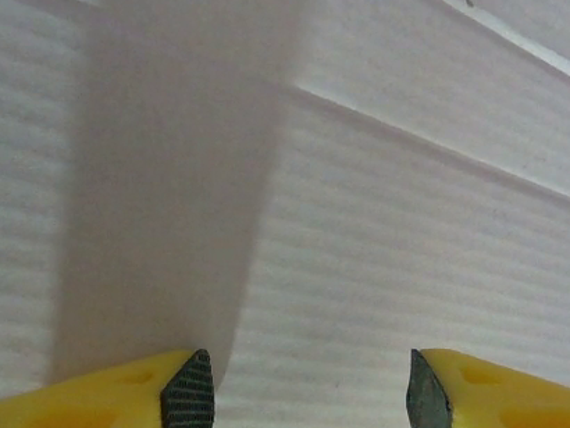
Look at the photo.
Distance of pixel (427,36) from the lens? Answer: 110 millimetres
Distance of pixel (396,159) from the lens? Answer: 111 millimetres
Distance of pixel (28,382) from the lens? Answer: 87 millimetres
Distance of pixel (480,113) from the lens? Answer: 120 millimetres
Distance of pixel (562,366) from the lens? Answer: 146 millimetres
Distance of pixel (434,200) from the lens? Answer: 117 millimetres
